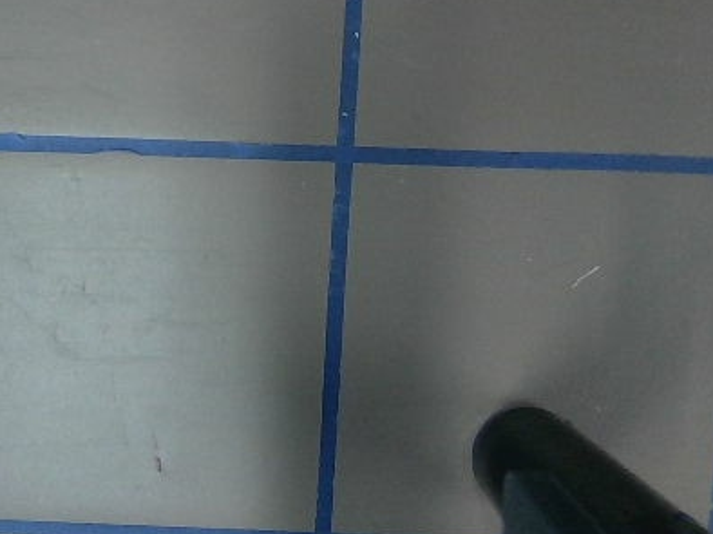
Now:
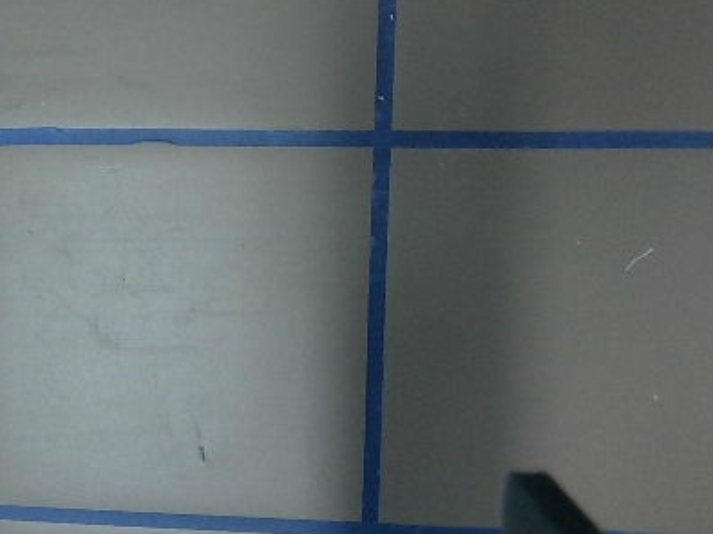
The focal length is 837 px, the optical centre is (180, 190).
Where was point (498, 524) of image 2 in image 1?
[444, 532]
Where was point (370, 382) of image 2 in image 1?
[326, 394]
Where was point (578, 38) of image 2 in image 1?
[534, 62]
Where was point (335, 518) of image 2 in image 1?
[289, 528]
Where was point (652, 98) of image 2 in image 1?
[602, 122]
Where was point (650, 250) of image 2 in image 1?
[597, 268]
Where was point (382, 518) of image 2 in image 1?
[335, 528]
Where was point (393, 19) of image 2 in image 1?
[358, 36]
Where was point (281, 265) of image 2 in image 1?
[242, 276]
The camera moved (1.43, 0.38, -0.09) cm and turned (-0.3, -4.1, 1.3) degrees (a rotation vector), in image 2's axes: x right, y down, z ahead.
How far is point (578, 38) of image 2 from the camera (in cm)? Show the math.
Match in image 1: (534, 62)
Lens distortion: small
Corrected for the turn = (534, 62) rotated by (0.3, 4.1, -1.3) degrees = (604, 44)
Shift in x = 604 - 578 = 26 px
Pixels from centre = 604 - 180 = 424 px
Depth = (focal length × move right - pixels from centre × move ahead) / shift = (837 × 1.43 - 424 × (-0.09)) / 26 = (1196.91 - (-38.16)) / 26 = 1235.07 / 26 = 47.5 cm
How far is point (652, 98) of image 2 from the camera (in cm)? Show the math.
Match in image 1: (602, 122)
Lens distortion: small
Corrected for the turn = (602, 122) rotated by (0.3, 4.1, -1.3) degrees = (678, 104)
Shift in x = 678 - 652 = 26 px
Pixels from centre = 678 - 180 = 498 px
Depth = (focal length × move right - pixels from centre × move ahead) / shift = (837 × 1.43 - 498 × (-0.09)) / 26 = (1196.91 - (-44.82)) / 26 = 1241.73 / 26 = 47.8 cm
